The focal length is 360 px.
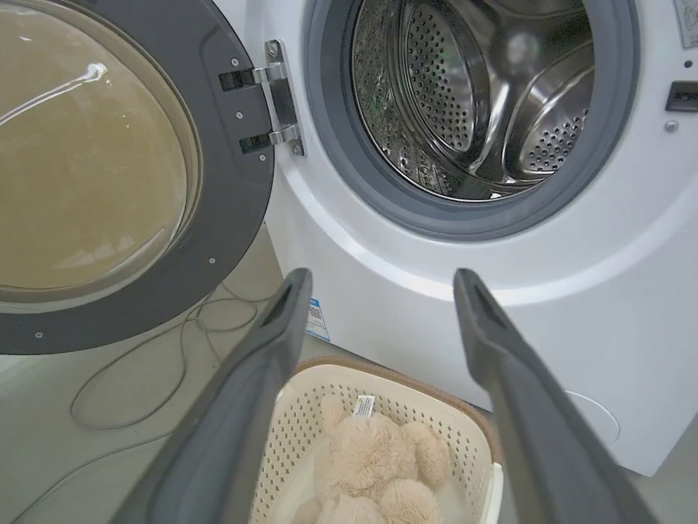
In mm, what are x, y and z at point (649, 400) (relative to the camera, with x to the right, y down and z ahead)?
(331, 153, 361)

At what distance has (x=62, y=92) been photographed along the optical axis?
0.327 m

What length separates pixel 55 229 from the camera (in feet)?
1.245

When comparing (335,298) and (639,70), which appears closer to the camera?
(639,70)

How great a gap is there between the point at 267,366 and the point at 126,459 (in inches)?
27.77

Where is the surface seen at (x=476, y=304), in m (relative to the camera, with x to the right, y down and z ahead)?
(0.033, 0.011, 0.089)

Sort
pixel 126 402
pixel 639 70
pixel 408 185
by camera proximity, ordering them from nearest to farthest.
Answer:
pixel 639 70 → pixel 408 185 → pixel 126 402

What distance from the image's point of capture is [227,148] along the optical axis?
0.434 meters

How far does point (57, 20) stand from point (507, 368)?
16.92 inches

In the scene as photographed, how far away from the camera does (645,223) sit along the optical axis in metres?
0.292

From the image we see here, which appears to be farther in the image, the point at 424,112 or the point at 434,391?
the point at 424,112

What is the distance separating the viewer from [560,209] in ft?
1.097

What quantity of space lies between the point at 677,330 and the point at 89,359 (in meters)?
1.056

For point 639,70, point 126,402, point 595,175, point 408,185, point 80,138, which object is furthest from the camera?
point 126,402

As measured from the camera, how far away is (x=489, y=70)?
63.2 centimetres

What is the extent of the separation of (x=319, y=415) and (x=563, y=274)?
1.287ft

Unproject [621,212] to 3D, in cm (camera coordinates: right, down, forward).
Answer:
(24.7, -4.5, 30.1)

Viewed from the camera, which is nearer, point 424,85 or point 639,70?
point 639,70

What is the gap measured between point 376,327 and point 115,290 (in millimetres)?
360

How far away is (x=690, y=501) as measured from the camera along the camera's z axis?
0.410 m

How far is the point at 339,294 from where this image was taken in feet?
1.955

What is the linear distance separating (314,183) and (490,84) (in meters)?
0.403

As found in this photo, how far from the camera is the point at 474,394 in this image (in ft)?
1.753
